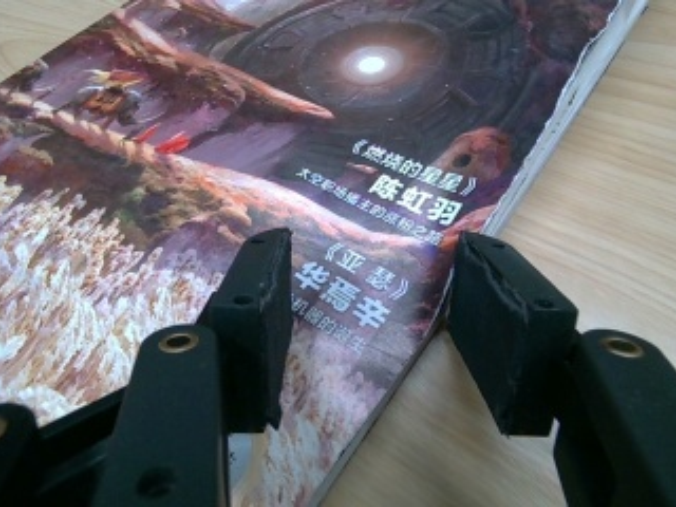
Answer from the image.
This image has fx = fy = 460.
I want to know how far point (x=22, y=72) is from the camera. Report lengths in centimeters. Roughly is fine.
17 cm.

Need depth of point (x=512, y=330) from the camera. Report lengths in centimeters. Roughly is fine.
Maybe 7 cm.

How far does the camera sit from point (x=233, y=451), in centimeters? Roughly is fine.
The camera is 8 cm from point (x=233, y=451).

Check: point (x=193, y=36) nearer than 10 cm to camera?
no

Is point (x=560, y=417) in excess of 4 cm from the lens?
yes

